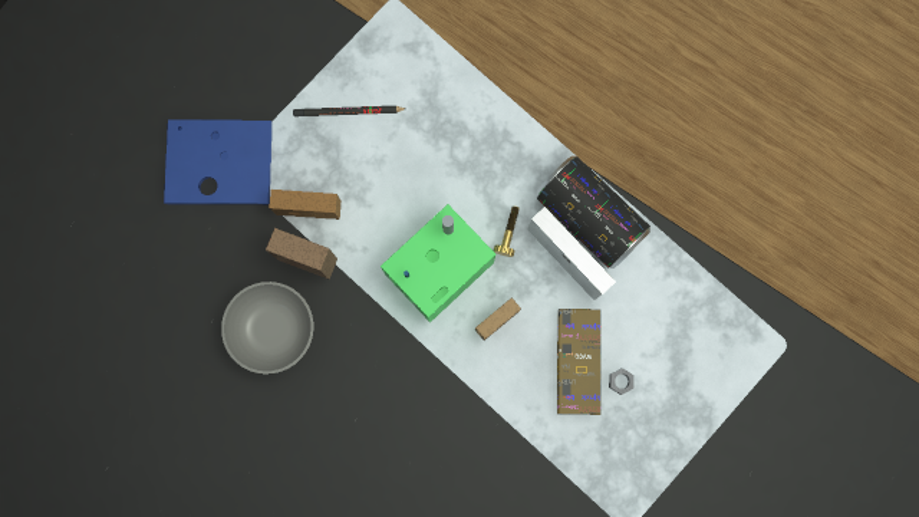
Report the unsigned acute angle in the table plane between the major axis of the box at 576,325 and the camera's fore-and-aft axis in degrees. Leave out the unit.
1
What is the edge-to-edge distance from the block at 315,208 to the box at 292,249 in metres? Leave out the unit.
0.03
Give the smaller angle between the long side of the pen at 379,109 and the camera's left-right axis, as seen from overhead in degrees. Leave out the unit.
2
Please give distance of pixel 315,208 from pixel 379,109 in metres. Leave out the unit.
0.15
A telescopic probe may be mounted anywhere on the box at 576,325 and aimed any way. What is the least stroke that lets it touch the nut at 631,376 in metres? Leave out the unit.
0.01
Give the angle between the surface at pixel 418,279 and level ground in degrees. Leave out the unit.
0
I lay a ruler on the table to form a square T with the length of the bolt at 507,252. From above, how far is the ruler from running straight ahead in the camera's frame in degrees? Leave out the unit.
75
